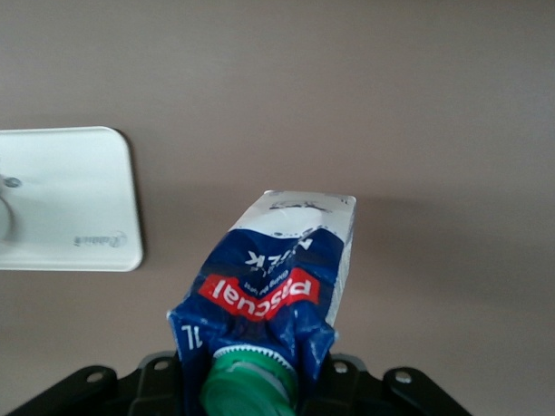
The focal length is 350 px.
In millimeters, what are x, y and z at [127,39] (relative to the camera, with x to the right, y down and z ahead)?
(-202, -228, 474)

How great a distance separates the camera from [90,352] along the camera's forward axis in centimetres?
60.9

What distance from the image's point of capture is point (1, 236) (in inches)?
22.31

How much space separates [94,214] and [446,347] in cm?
57.5

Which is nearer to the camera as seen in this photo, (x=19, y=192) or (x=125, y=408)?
(x=125, y=408)

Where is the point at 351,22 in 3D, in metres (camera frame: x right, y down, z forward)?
(0.092, -0.232, 0.435)

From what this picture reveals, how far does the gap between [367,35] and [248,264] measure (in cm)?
39.6

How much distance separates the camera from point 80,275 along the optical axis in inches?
22.55

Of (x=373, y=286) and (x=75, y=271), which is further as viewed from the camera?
(x=75, y=271)

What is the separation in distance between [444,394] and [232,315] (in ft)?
0.227

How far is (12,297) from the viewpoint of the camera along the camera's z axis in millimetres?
601

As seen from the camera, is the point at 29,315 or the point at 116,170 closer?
the point at 116,170

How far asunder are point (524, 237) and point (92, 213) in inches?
24.74

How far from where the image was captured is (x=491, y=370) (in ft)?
1.717

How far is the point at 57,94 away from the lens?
50.4 cm

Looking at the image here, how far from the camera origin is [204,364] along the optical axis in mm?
116

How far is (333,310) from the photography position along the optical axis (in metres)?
0.134

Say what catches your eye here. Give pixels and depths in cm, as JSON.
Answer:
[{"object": "carton", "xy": [271, 291], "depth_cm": 13.0}, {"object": "round green cap", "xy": [250, 382], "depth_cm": 10.2}]
